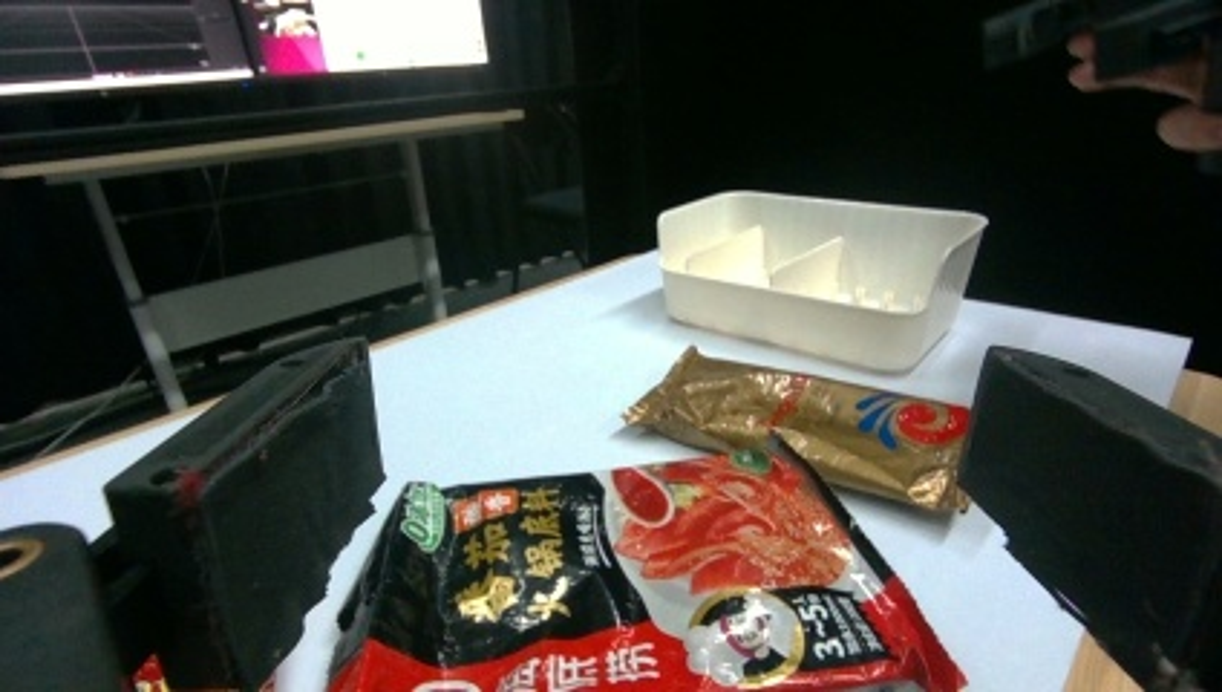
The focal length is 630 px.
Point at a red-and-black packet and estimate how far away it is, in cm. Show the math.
Position in the image: (649, 592)
Endpoints: (364, 568), (889, 568)
Apparent span = 889 - 364 = 525 px
Real span ~ 21.6 cm
Depth = focal length * real span / apparent span = 630 * 21.6 / 525 = 25.9 cm
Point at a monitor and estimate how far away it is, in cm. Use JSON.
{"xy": [246, 36], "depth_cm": 142.4}
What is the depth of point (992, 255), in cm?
86.3
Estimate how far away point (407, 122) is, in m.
1.260
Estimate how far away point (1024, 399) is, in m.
0.084
